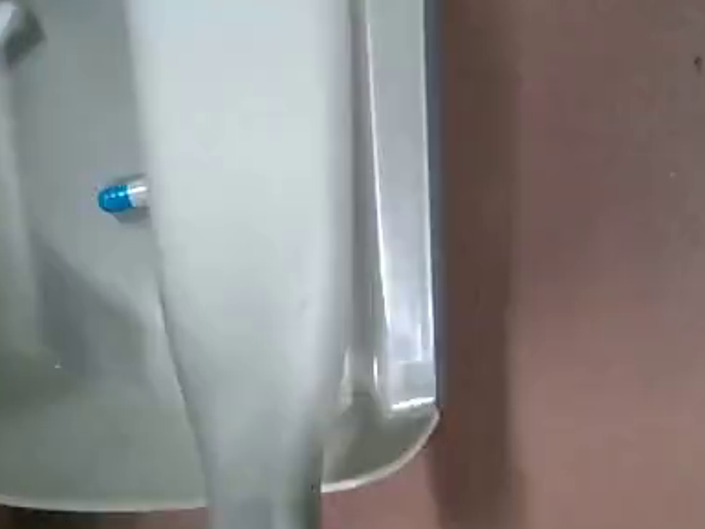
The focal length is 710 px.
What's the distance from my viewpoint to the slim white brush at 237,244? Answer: 0.117 m.
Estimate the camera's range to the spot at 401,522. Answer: 0.230 m.
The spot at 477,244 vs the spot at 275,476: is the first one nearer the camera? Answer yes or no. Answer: No.
